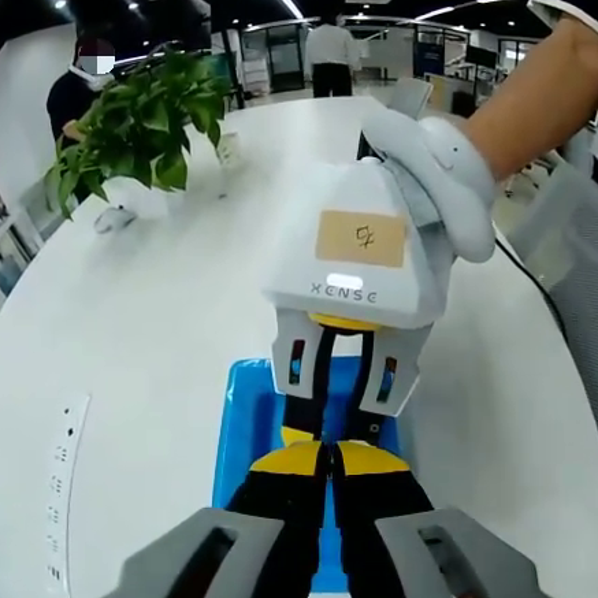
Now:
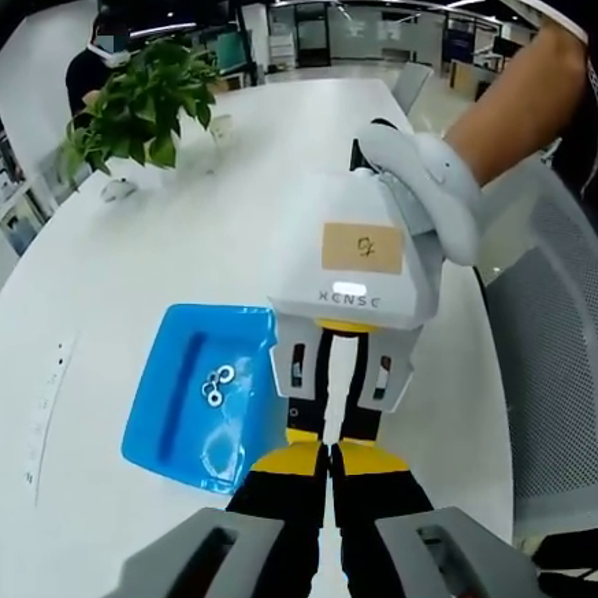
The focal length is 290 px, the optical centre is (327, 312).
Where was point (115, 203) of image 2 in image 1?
[112, 234]
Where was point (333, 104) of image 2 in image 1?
[334, 120]
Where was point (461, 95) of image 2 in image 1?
[438, 108]
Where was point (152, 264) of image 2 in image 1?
[175, 304]
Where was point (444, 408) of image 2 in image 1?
[543, 429]
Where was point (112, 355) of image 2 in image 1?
[143, 423]
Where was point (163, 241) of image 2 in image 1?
[183, 276]
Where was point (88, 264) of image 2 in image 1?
[89, 306]
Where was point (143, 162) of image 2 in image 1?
[148, 183]
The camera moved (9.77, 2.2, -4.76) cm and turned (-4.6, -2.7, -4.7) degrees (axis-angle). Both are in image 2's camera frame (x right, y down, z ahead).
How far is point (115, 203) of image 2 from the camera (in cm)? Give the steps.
In image 1: (112, 234)
Lens distortion: too large to triangulate
Depth by eye ~ 54.7 cm
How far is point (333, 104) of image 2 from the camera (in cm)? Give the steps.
In image 1: (334, 120)
Lens distortion: too large to triangulate
Depth by eye ~ 82.8 cm
